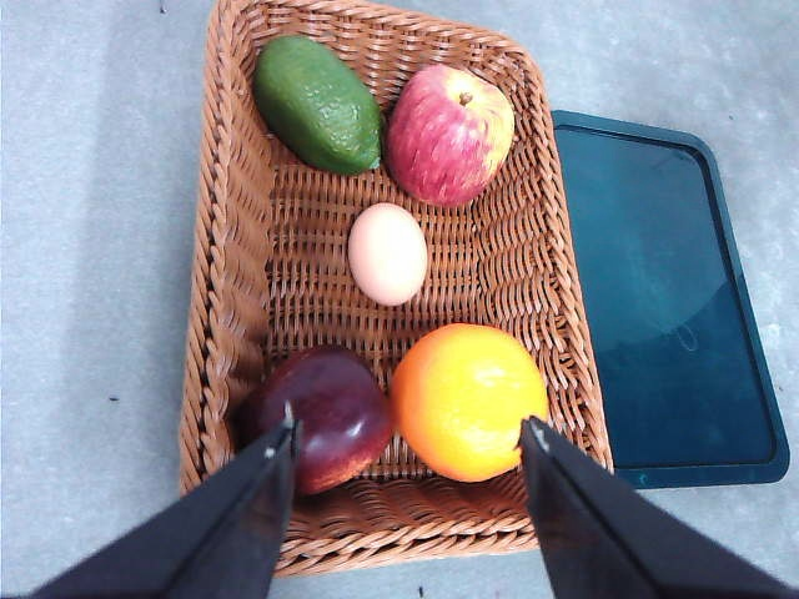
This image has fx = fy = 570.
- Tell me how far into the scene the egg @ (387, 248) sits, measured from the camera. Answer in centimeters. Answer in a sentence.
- Measured from the camera, the egg @ (387, 248) is 29.7 cm away.
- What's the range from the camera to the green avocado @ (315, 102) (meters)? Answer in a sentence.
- In camera coordinates, the green avocado @ (315, 102) has a depth of 0.300 m.
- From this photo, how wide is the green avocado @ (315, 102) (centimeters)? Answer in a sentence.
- Width-wise, the green avocado @ (315, 102) comes in at 5.5 cm.
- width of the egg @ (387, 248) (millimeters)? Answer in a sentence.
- Width-wise, the egg @ (387, 248) comes in at 42 mm.
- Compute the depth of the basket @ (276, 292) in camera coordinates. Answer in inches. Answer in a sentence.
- The depth of the basket @ (276, 292) is 12.2 in.
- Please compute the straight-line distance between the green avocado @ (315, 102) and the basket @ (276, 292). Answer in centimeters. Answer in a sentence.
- The direct distance between the green avocado @ (315, 102) and the basket @ (276, 292) works out to 10.3 cm.
